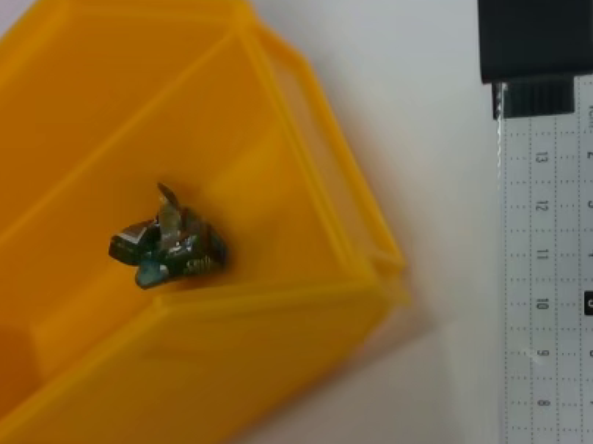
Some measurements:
dist the surface at (53, 295) to the surface at (49, 15) ... 0.166 m
dist the surface at (426, 117) to the surface at (272, 151) ... 0.077 m
dist the surface at (341, 2) to the surface at (197, 396) ... 0.192 m
the surface at (426, 117) camera depth ... 0.360 m
the surface at (53, 295) depth value ... 0.446 m
